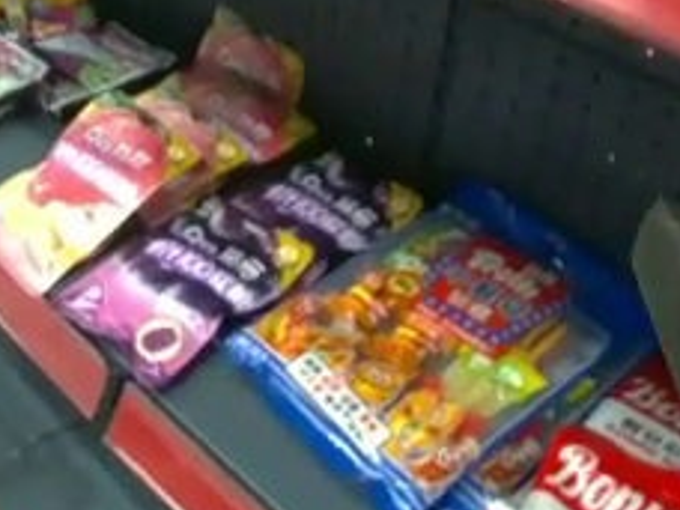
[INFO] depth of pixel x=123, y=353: 0.610 m
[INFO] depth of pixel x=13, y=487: 0.983 m
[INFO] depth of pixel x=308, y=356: 0.587 m
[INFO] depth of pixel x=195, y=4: 0.863 m
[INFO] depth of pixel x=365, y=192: 0.725 m
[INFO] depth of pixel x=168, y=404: 0.594 m
